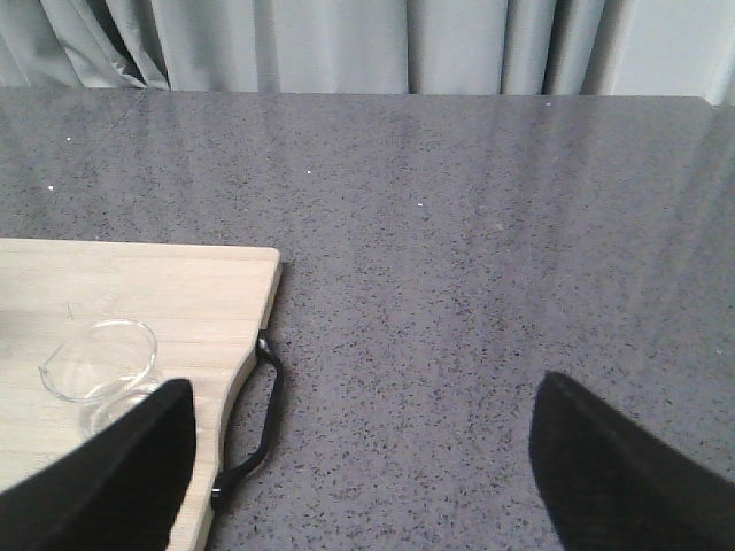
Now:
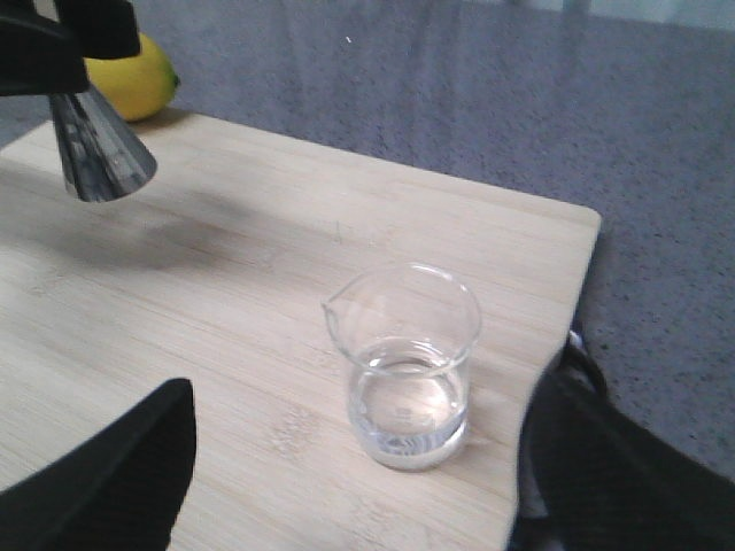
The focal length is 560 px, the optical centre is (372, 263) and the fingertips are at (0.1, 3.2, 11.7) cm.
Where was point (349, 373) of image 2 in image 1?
[80, 415]
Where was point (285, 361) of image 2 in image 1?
[31, 423]
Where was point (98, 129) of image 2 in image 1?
out of view
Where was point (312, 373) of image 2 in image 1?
[56, 426]
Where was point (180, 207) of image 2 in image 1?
out of view
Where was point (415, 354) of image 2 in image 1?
[133, 386]
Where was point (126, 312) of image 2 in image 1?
out of view
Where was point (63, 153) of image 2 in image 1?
out of view
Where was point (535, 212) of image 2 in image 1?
[232, 259]
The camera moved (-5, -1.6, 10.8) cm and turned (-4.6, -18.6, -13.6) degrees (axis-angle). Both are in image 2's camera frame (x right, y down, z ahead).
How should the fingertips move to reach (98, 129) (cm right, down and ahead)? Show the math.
In image 1: out of view, so can't triangulate
Depth by eye ≈ 23.6 cm
Right of the camera ≈ -11.4 cm
Down from the camera ≈ -5.6 cm
From the fingertips = (right, down, depth) - fingertips = (-11.4, -5.6, 23.6) - (0.1, 3.2, 11.7) = (-11.5, -8.8, 11.9) cm
Is that point where the fingertips would close? no
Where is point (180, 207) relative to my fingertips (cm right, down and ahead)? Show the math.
In image 1: out of view, so can't triangulate
Depth by eye ≈ 32.6 cm
Right of the camera ≈ -11.0 cm
Down from the camera ≈ -3.2 cm
From the fingertips = (right, down, depth) - fingertips = (-11.0, -3.2, 32.6) - (0.1, 3.2, 11.7) = (-11.1, -6.4, 20.9) cm
Is that point where the fingertips would close? no
